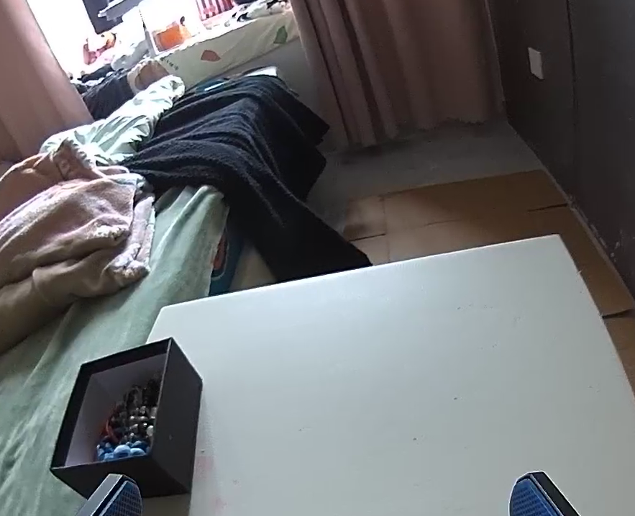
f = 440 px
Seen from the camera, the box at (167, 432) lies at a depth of 287 millimetres.
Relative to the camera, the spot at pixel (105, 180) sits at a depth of 686 millimetres.
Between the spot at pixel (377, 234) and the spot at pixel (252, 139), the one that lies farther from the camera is the spot at pixel (377, 234).
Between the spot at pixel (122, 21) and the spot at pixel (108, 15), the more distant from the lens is the spot at pixel (122, 21).
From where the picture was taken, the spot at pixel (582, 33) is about 782 millimetres away.
